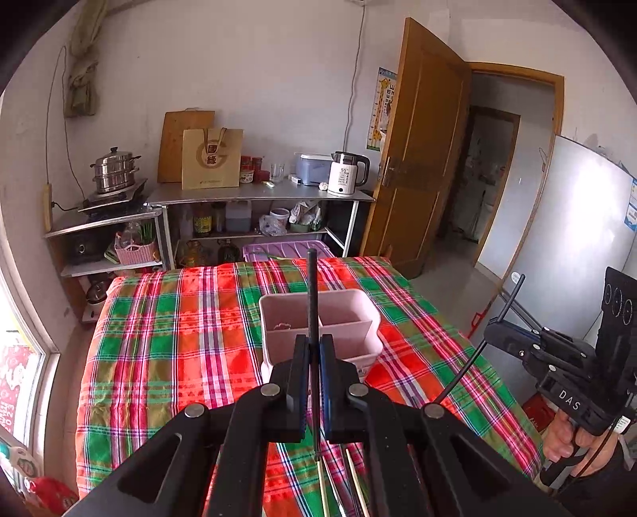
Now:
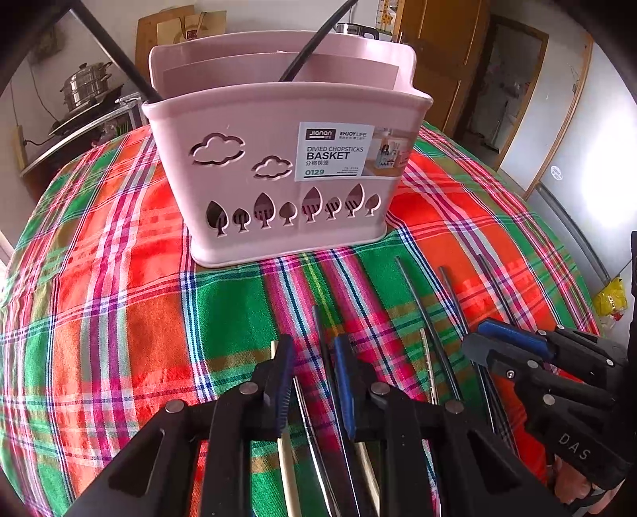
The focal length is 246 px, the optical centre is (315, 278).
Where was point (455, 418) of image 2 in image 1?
on the gripper
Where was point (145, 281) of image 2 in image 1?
hidden
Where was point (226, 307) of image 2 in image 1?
hidden
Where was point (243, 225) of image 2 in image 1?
hidden
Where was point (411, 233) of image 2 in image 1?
hidden
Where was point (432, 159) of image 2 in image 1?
[396, 326]
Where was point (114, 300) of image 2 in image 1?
hidden
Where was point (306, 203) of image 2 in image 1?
hidden
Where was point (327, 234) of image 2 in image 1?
hidden
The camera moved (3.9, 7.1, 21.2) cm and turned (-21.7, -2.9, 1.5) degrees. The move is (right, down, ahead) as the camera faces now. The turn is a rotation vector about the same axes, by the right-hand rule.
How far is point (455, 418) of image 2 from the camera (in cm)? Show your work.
Same point in image 1: it moves with the camera, so can't triangulate
Depth by eye ≈ 5.9 cm
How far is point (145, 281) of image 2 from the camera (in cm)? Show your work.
Same point in image 1: hidden, so can't triangulate
Depth by eye ≈ 13.6 cm
